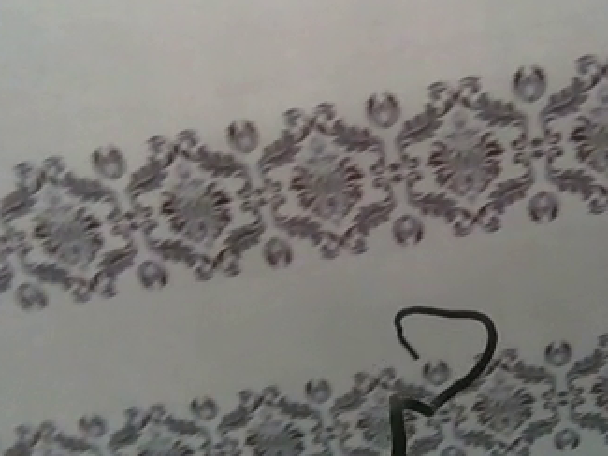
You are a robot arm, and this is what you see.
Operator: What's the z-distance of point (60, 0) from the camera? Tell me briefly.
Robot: About 294 mm from the camera.
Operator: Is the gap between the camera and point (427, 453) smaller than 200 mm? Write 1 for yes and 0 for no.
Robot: 0
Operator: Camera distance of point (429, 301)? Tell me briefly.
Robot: About 337 mm from the camera.
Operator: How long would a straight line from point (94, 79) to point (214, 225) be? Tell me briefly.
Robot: Straight line: 77 mm.
